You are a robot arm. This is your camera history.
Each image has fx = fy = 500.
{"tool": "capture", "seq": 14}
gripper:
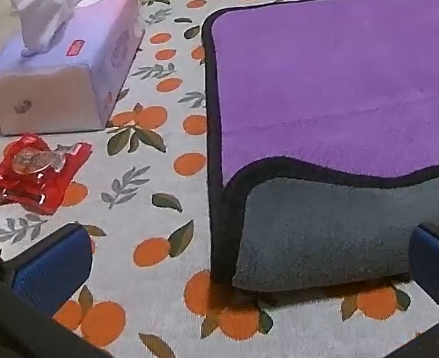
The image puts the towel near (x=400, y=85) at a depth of 0.337 meters.
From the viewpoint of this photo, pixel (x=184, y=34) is 0.449 meters away.
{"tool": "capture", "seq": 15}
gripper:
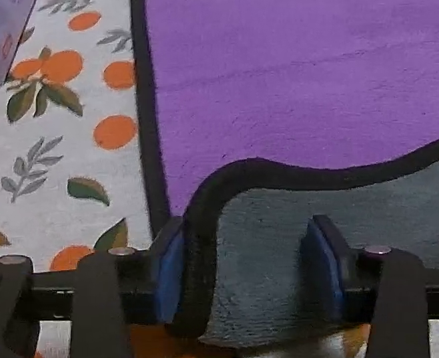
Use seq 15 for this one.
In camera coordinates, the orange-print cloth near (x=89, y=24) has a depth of 0.282 meters.
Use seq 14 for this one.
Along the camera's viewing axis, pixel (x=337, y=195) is 0.238 meters out.
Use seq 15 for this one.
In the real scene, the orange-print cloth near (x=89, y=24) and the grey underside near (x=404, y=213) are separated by 0.212 meters, point to point.
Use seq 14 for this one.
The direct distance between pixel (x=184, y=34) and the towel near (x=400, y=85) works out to 0.211 meters.
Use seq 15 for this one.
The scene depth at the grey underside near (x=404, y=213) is 0.167 meters.
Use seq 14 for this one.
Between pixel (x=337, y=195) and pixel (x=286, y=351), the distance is 0.079 meters.
